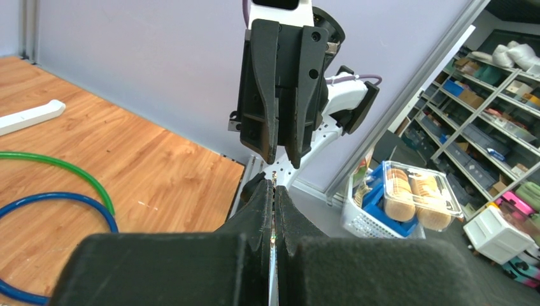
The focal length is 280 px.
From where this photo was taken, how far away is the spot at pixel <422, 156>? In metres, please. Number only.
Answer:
4.861
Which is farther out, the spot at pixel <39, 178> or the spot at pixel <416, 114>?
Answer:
spot at pixel <416, 114>
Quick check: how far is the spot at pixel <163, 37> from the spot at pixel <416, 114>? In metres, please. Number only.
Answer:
5.507
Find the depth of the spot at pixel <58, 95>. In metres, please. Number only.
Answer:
0.708
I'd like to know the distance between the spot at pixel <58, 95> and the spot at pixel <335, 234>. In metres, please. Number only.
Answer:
0.846
